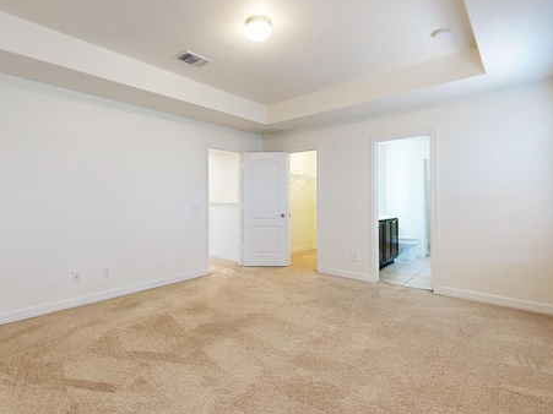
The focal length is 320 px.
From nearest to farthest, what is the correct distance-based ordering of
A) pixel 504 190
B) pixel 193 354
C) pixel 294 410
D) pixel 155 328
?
pixel 294 410
pixel 193 354
pixel 155 328
pixel 504 190

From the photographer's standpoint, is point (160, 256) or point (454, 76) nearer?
point (454, 76)

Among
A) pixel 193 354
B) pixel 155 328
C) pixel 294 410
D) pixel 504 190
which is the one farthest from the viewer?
pixel 504 190

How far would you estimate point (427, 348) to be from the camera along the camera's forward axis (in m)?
2.63

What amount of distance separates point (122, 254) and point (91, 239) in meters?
0.42

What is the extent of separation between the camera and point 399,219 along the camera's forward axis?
272 inches

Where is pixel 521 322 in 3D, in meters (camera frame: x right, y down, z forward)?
(2.28, 1.08, 3.22)

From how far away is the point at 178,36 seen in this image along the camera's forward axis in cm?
275

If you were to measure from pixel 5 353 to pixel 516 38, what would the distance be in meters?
4.57

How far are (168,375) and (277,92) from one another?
140 inches

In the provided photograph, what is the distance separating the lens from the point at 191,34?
274 centimetres

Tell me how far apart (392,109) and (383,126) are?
1.13 feet

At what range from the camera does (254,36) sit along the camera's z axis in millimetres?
2544

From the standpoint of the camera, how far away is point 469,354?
255cm

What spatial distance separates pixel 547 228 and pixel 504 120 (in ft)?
3.94

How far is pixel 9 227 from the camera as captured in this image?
9.57ft

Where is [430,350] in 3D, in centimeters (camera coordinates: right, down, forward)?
(117, 110, 259)

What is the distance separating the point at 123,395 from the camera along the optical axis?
6.18ft

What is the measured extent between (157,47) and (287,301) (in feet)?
9.86

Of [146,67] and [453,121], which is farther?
[453,121]

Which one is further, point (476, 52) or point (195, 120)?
point (195, 120)

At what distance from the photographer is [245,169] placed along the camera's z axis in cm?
555

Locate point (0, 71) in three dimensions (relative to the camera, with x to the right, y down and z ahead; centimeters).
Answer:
(-260, -128, 278)
